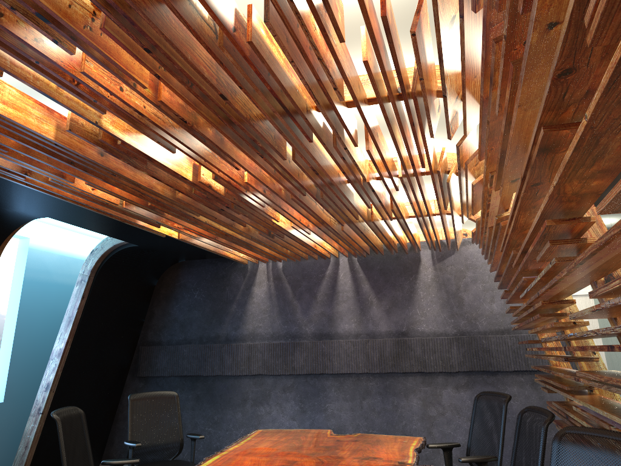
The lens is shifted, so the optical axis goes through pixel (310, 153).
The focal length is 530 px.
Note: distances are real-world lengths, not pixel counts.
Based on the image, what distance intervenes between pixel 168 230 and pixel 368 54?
14.4 ft

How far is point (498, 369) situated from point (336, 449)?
11.6ft

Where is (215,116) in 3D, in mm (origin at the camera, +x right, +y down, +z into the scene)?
(-591, -226, 3309)

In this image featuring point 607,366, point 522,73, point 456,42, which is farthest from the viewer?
point 607,366

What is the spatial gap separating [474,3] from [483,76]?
0.53m

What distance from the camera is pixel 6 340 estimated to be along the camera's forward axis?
7.47 metres

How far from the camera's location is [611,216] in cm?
571

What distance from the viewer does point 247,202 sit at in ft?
16.8

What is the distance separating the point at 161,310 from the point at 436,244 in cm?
455

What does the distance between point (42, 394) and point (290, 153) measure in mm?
5303

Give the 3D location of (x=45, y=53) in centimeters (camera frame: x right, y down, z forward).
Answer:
(-125, -47, 251)

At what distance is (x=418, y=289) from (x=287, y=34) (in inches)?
235

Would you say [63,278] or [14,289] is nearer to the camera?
[14,289]

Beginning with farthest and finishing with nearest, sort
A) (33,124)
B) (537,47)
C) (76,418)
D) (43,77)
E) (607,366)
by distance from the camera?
(607,366) > (76,418) > (33,124) > (43,77) > (537,47)

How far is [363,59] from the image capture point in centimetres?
264

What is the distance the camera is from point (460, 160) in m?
3.90

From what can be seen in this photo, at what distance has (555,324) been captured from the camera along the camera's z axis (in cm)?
329

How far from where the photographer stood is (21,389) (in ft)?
24.5

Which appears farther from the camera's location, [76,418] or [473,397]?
[473,397]

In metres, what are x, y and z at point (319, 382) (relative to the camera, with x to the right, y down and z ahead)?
(0.13, 3.29, 7.63)

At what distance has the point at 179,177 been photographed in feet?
14.2

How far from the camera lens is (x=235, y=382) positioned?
7962 millimetres
